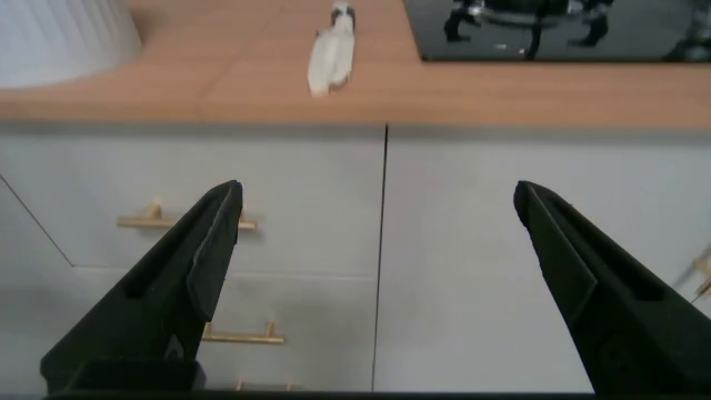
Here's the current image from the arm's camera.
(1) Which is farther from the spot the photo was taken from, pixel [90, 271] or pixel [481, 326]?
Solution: pixel [481, 326]
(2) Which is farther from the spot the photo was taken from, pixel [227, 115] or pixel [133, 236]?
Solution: pixel [133, 236]
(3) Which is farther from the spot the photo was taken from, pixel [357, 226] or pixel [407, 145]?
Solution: pixel [357, 226]
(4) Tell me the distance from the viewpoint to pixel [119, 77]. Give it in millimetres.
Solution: approximately 347 mm
